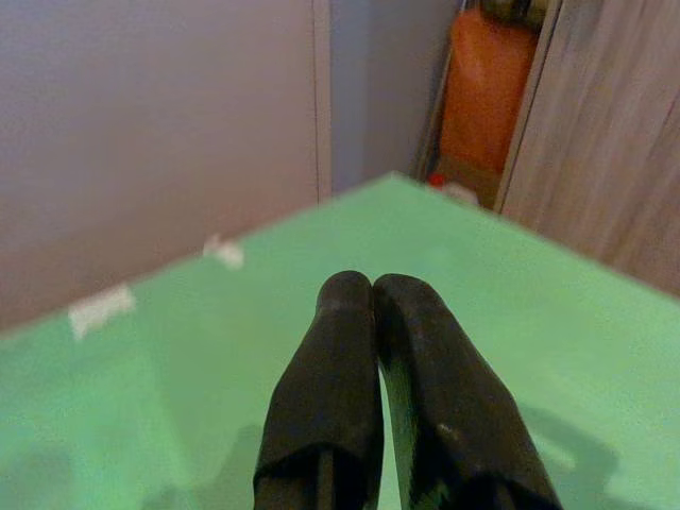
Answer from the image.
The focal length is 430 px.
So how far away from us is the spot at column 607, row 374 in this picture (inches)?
roughly 10.6 inches
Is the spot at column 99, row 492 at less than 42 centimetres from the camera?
yes
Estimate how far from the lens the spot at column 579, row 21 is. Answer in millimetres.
roughly 638 millimetres
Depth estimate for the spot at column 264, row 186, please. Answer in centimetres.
roughly 86.3 centimetres
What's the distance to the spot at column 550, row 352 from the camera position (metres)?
roughly 0.282 metres
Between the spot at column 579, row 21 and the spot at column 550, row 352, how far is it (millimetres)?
roughly 586 millimetres
